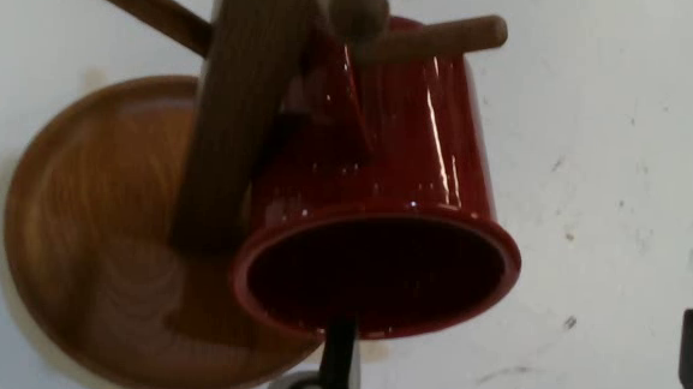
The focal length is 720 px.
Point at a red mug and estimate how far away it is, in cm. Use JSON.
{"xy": [377, 233], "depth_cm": 31.1}
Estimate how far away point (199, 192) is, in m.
0.263
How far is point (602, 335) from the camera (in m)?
0.383
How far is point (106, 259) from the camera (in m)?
0.300
